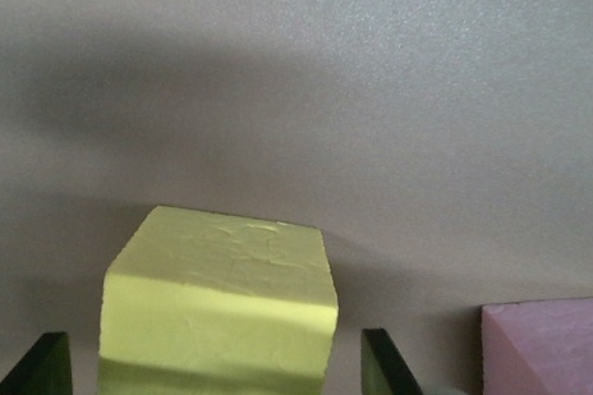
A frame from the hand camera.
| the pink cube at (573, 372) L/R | right |
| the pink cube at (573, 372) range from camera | 6 inches |
